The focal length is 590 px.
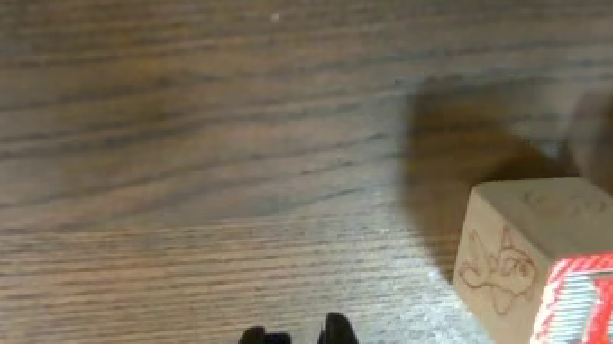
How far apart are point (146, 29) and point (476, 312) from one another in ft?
0.301

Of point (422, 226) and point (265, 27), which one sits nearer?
point (265, 27)

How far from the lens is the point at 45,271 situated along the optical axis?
118 millimetres

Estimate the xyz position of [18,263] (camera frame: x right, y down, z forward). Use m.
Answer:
(-0.058, 0.019, 0.116)

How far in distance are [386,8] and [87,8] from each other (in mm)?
55

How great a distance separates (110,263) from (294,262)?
0.130 feet

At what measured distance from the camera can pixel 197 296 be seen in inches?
5.11

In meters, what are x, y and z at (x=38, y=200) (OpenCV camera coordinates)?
(-0.052, 0.006, 0.112)

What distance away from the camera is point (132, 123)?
110 mm

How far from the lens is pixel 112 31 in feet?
0.333

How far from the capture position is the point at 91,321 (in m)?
0.126

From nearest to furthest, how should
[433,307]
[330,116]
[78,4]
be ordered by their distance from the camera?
[78,4]
[330,116]
[433,307]

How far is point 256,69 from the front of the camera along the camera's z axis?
0.111 meters

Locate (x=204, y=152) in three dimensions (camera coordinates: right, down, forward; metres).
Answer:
(-0.020, -0.004, 0.115)

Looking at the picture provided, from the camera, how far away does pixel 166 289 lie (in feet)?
0.417

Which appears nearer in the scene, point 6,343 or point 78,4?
point 78,4

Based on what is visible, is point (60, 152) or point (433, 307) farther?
point (433, 307)

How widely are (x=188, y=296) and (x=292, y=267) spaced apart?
0.079ft

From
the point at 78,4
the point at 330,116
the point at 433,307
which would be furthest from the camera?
the point at 433,307

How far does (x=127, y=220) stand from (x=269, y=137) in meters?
0.033

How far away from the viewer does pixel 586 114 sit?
0.134 meters

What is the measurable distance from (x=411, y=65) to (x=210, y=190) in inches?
1.89

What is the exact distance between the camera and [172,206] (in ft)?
0.390
